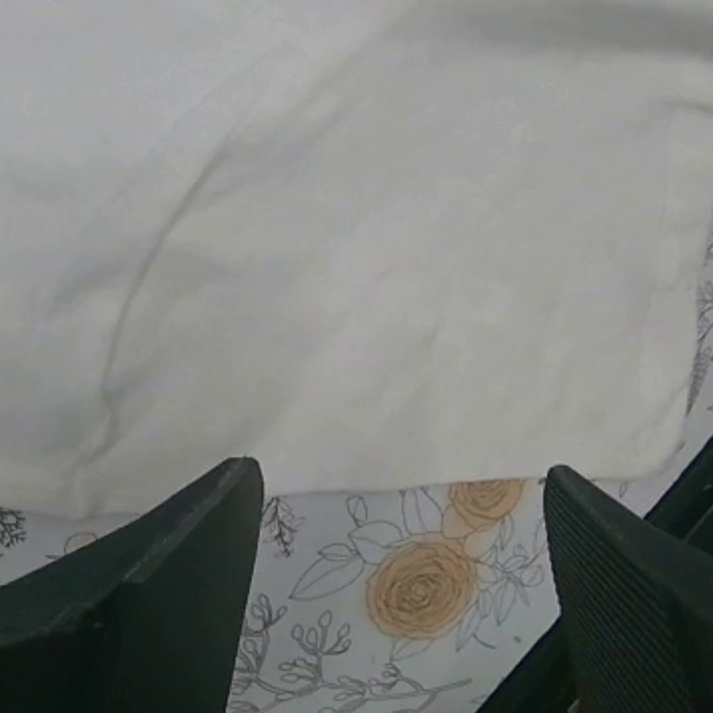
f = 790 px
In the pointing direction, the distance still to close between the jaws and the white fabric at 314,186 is 96 mm.
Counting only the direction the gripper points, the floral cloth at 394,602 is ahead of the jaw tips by 30 mm.
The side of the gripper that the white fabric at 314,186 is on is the left.
